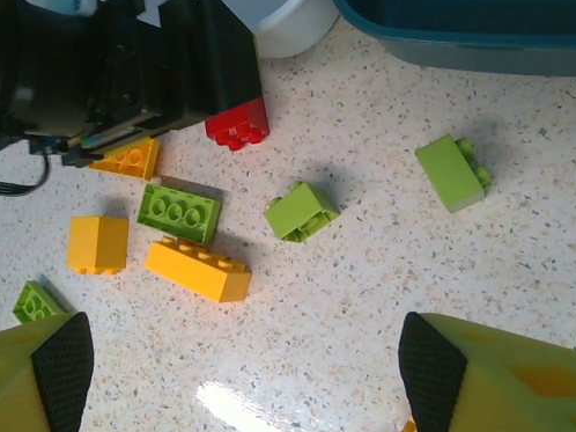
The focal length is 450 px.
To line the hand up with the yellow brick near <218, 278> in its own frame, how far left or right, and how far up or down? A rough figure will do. 15 millimetres to the left; 107 millimetres down
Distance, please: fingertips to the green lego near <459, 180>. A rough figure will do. 164 millimetres
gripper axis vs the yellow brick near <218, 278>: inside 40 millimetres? no
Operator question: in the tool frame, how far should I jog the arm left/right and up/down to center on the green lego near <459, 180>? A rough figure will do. 104 millimetres to the right; 28 millimetres down
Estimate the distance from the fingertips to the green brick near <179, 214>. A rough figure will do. 231 millimetres
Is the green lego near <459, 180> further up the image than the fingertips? yes
